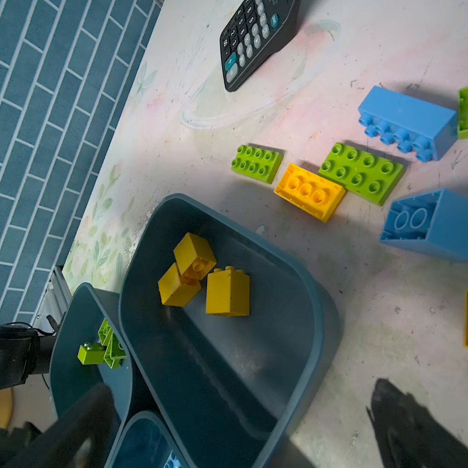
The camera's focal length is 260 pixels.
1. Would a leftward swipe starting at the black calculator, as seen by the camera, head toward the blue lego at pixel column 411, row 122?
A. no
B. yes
A
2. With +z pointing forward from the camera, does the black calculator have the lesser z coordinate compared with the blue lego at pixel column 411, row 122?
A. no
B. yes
A
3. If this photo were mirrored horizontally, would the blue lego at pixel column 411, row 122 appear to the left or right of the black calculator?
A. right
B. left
B
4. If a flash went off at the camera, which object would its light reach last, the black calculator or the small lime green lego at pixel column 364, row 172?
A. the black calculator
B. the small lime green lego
A
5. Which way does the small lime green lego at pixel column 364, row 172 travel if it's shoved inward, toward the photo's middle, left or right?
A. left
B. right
A
